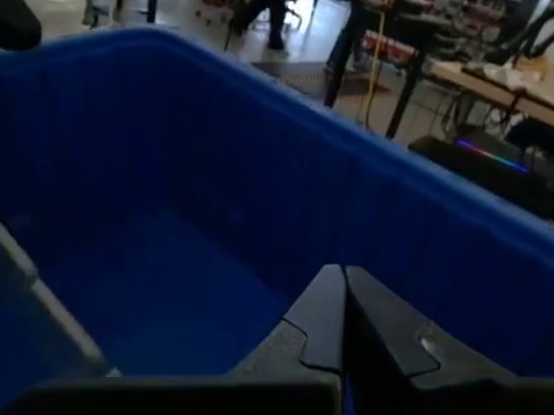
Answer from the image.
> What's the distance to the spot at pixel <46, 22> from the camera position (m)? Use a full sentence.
The spot at pixel <46, 22> sits 2.110 meters from the camera.
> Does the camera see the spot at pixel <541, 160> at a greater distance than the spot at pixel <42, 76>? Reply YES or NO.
YES.
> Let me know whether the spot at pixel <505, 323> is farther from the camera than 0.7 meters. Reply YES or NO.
NO.
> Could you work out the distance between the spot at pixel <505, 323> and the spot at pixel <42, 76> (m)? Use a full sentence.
The direct distance between the spot at pixel <505, 323> and the spot at pixel <42, 76> works out to 0.377 meters.
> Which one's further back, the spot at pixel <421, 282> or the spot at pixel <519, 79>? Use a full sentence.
For the spot at pixel <421, 282> versus the spot at pixel <519, 79>, the deeper object is the spot at pixel <519, 79>.
